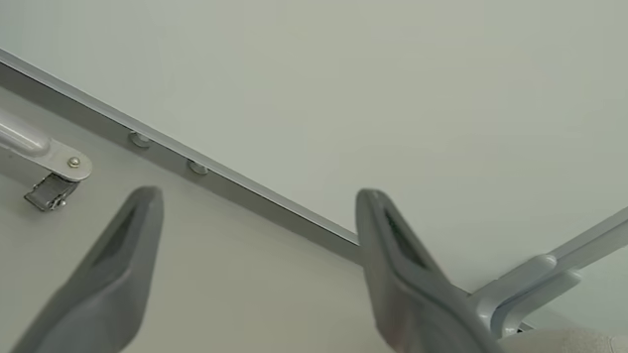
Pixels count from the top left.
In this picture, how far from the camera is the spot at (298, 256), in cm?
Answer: About 83.4 cm from the camera.
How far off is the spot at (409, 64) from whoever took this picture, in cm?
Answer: About 61.9 cm.
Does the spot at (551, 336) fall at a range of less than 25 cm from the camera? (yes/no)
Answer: no
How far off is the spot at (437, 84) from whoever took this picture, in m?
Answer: Its depth is about 0.640 m.
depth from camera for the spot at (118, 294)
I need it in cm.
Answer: Somewhere near 7.6 cm.
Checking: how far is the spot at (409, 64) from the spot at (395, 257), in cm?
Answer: Roughly 56.1 cm.
